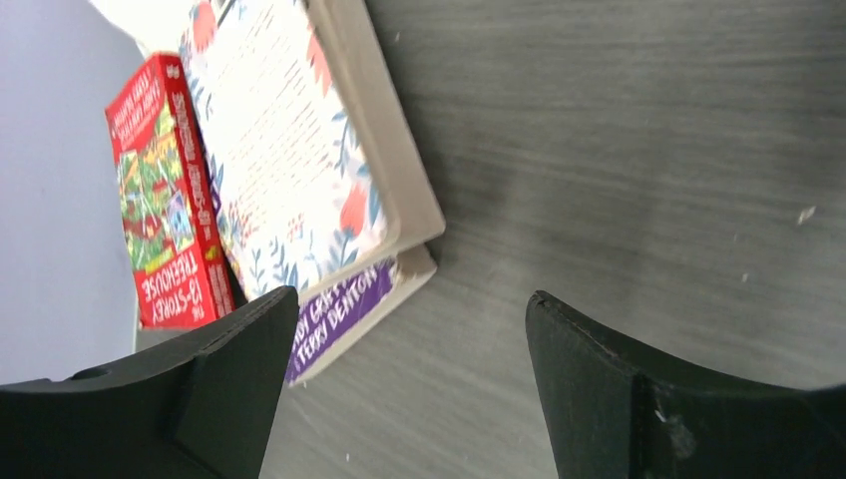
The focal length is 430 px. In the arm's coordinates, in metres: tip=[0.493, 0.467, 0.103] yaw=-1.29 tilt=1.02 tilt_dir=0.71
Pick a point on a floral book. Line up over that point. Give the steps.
Floral book: at (327, 209)
Going straight down, the gripper lands at: (499, 282)
Error right in the image ≈ -0.059 m
Error up in the image ≈ 0.036 m
Image right, in the arm's axes = (cos(yaw), sin(yaw)) = (cos(-1.29), sin(-1.29)) = (0.277, -0.961)
Image up, in the arm's axes = (-sin(yaw), cos(yaw)) = (0.961, 0.277)
Move = error right * image right + error up * image up = -0.059 * (0.277, -0.961) + 0.036 * (0.961, 0.277) = (0.018, 0.067) m
Target = tip + move = (0.493, 0.467) + (0.018, 0.067) = (0.511, 0.534) m
Distance to move = sqrt(0.018^2 + 0.067^2) = 0.069 m
Already lined up (within 0.02 m)? 0.069 >= 0.02, so no
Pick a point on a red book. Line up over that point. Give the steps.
Red book: at (175, 249)
Going straight down, the gripper lands at: (499, 282)
Error right in the image ≈ -0.251 m
Error up in the image ≈ 0.018 m
Image right, in the arm's axes = (cos(yaw), sin(yaw)) = (cos(-1.29), sin(-1.29)) = (0.277, -0.961)
Image up, in the arm's axes = (-sin(yaw), cos(yaw)) = (0.961, 0.277)
Move = error right * image right + error up * image up = -0.251 * (0.277, -0.961) + 0.018 * (0.961, 0.277) = (-0.052, 0.246) m
Target = tip + move = (0.493, 0.467) + (-0.052, 0.246) = (0.441, 0.713) m
Distance to move = sqrt((-0.052)^2 + 0.246^2) = 0.251 m
Already lined up (within 0.02 m)? 0.251 >= 0.02, so no
